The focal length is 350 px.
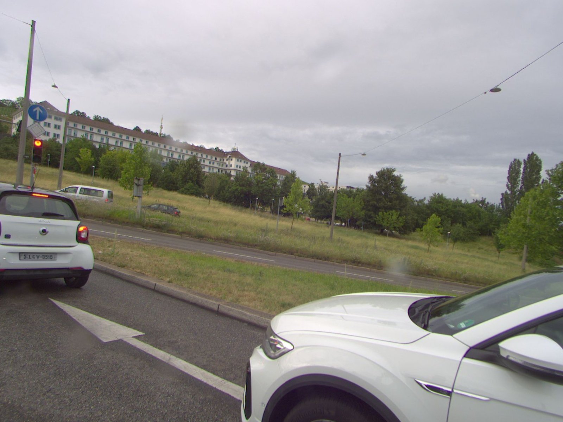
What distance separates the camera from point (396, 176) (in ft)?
260

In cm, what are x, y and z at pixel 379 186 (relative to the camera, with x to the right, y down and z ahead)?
(2141, -524, 7594)

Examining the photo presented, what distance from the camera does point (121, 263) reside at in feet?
26.0

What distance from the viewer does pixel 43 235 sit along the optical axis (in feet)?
16.3

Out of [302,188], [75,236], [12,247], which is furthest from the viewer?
[302,188]

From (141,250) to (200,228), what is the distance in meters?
9.90

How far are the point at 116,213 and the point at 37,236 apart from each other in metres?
17.5

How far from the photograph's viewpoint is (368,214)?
74.6m

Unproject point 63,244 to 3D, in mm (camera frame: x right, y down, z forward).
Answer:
(-3269, 491, 5206)

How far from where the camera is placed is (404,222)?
73342 millimetres

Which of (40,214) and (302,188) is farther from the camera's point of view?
(302,188)

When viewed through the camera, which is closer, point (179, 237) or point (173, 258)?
point (173, 258)

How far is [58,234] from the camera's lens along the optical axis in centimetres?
515

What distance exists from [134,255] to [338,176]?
35398 mm

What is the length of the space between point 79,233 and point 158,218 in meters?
17.2

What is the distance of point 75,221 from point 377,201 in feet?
246

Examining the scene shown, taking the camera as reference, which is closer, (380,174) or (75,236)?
(75,236)

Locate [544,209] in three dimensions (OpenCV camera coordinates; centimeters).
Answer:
(1987, -12, 2616)

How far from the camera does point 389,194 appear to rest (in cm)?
7525

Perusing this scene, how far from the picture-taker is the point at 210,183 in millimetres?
64559

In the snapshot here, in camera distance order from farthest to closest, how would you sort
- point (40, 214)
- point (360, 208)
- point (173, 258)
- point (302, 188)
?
point (360, 208) > point (302, 188) > point (173, 258) > point (40, 214)

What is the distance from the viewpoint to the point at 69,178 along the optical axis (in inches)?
2445

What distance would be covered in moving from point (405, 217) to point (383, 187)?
7922 mm
